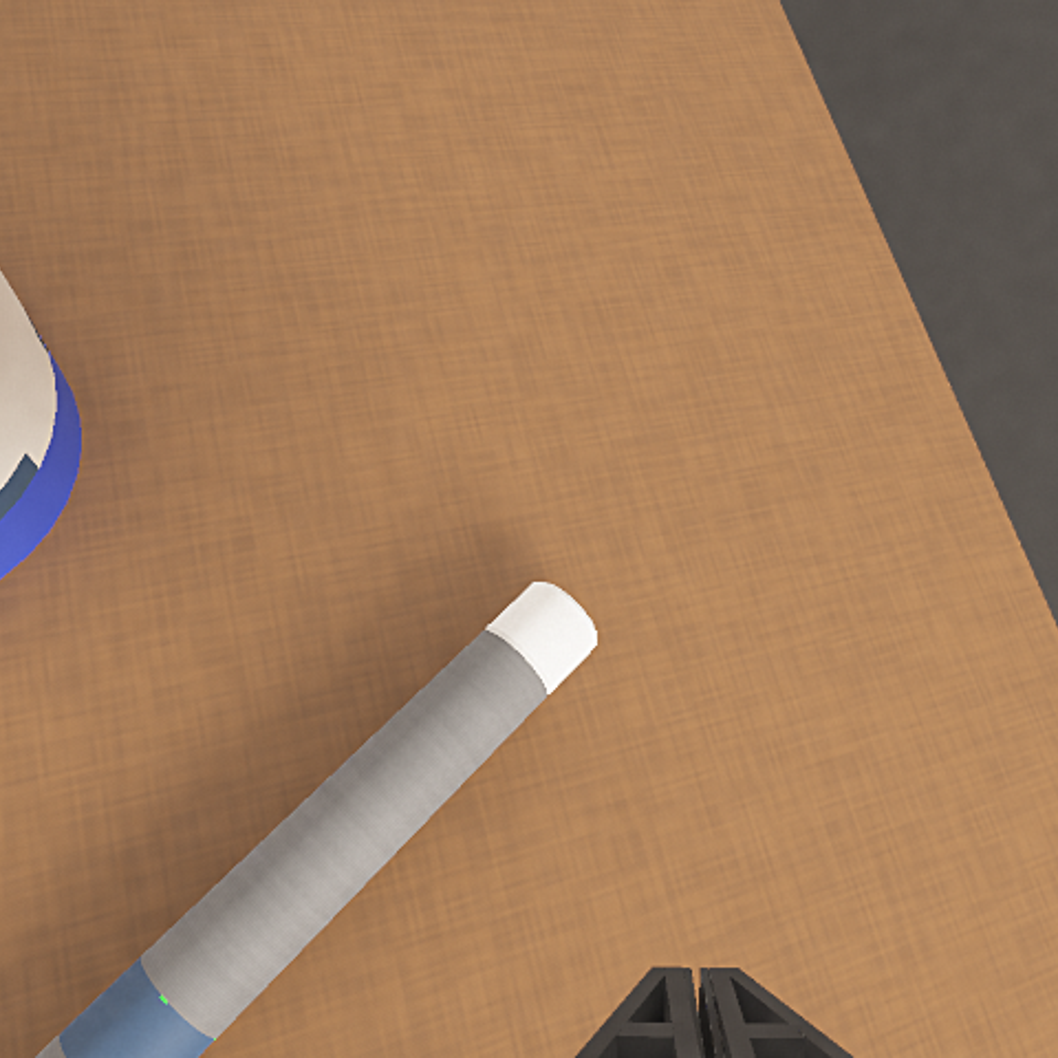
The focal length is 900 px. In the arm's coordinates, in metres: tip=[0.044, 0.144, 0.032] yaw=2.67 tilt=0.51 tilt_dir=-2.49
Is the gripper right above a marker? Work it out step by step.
Marker: at (333, 840)
Going straight down, the gripper lands at: (580, 967)
Gap right in the image ~ -0.042 m
Gap up in the image ~ 0.019 m
Image right, in the arm's axes = (cos(yaw), sin(yaw)) = (cos(2.67), sin(2.67)) = (-0.891, 0.454)
Image up, in the arm's axes = (-sin(yaw), cos(yaw)) = (-0.454, -0.891)
Move = gap right * image right + gap up * image up = -0.042 * (-0.891, 0.454) + 0.019 * (-0.454, -0.891) = (0.029, -0.036) m
New position = tip + move = (0.044, 0.144) + (0.029, -0.036) = (0.073, 0.108) m
Length of the move = sqrt(0.029**2 + (-0.036)**2) = 0.046 m
Lined up (within 0.02 m)? 0.046 >= 0.02, so no
